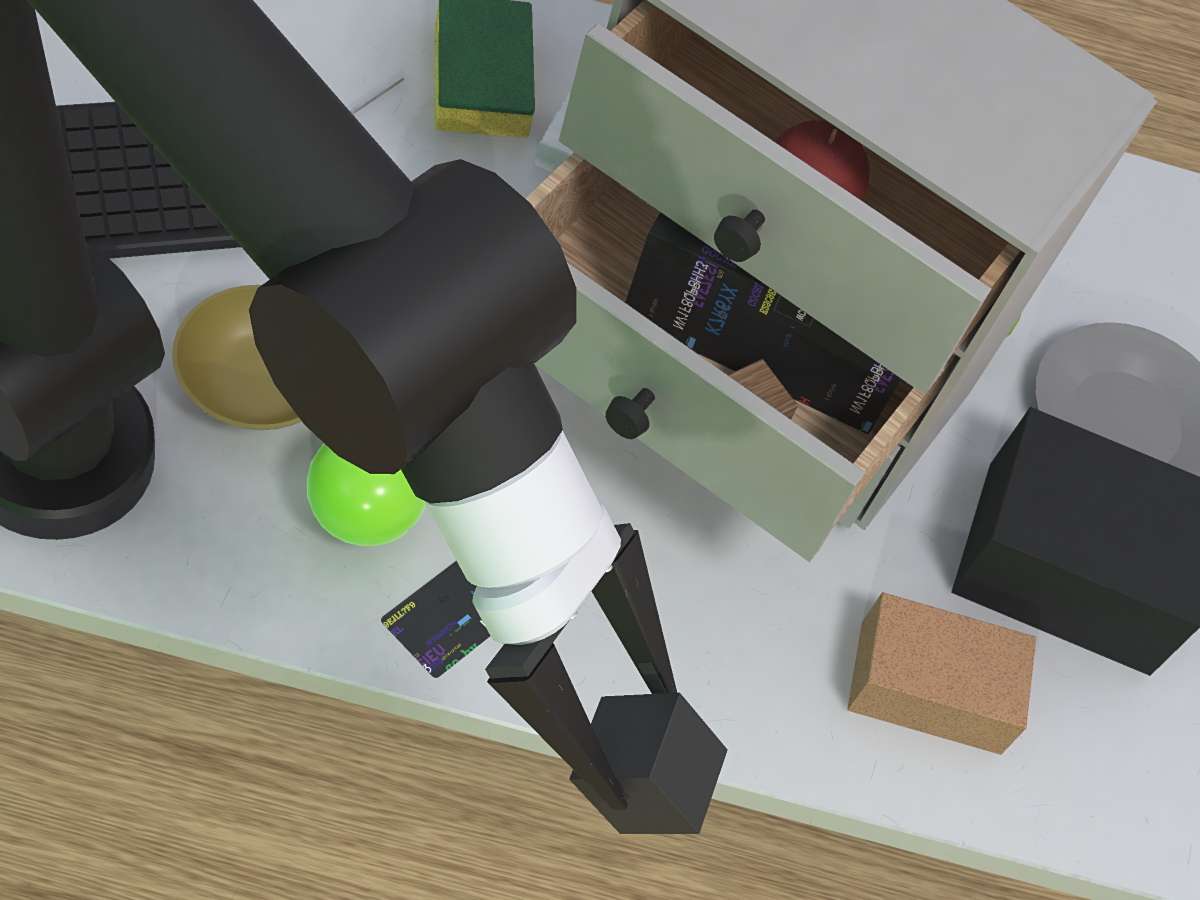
Range to the box at 1087,543, in feet? Number only. 4.1
Is the plate at 1126,390 less than 10 feet from the camera? Answer yes or no. Yes.
Camera-to-card at 439,621 range, in feet? Number only. 4.0
What's the camera's distance to the block at 656,763, in feet? Number only. 2.8
Now determine: pixel 435,91 or pixel 400,723, which is farther from the camera? pixel 400,723
